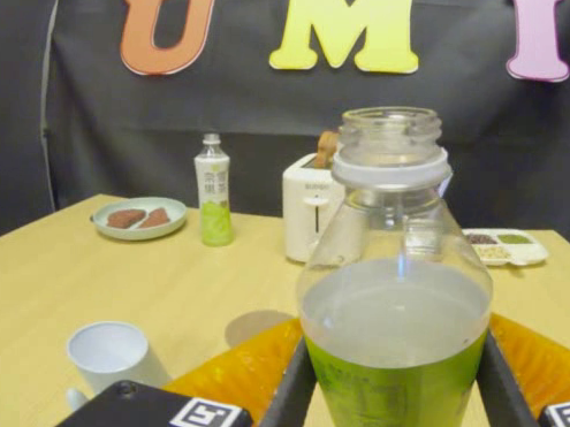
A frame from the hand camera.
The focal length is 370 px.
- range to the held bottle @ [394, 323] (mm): 90
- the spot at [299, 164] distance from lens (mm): 609
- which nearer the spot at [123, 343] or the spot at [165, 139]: spot at [123, 343]
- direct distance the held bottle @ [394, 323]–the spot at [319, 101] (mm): 737
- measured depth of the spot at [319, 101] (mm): 760
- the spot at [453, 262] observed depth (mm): 92
